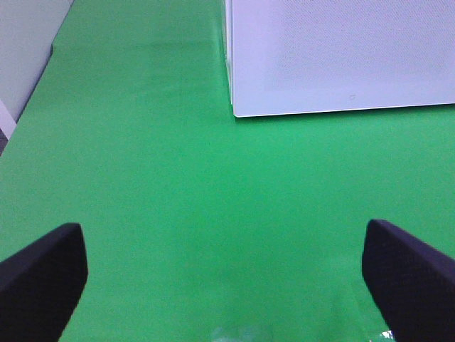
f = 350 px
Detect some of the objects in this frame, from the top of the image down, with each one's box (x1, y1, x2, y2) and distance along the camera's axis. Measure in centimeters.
white box: [224, 0, 455, 117]; 45.4 cm
white box: [0, 0, 70, 121]; 62.2 cm

